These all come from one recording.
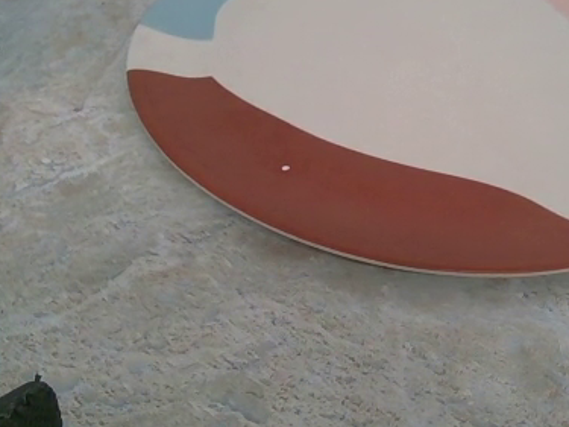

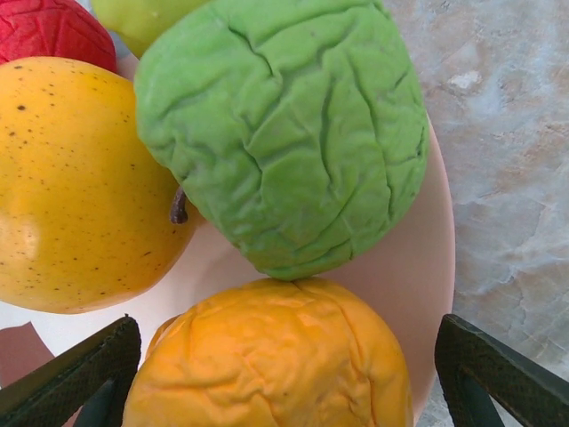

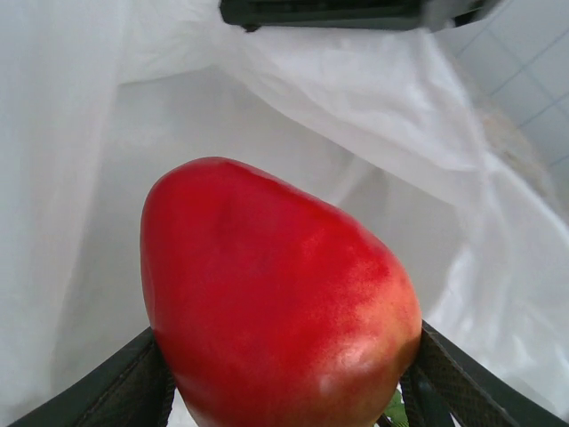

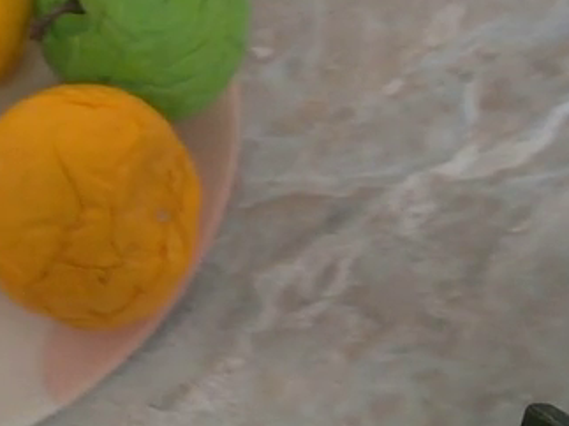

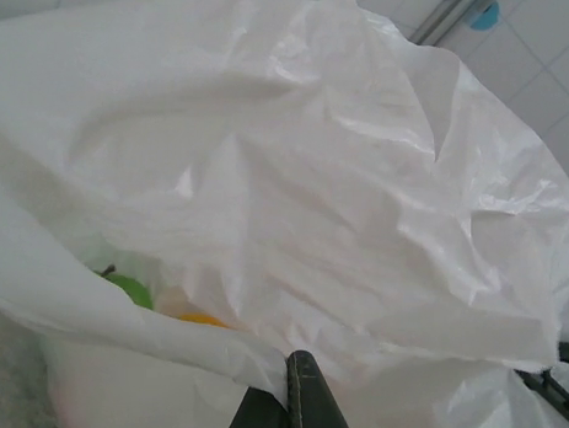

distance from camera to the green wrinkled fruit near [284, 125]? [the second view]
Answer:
59 millimeters.
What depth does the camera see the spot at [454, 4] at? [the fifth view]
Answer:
696 millimeters.
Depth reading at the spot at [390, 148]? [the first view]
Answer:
210 millimeters.
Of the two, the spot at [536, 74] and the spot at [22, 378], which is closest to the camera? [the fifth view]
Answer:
The spot at [22, 378].
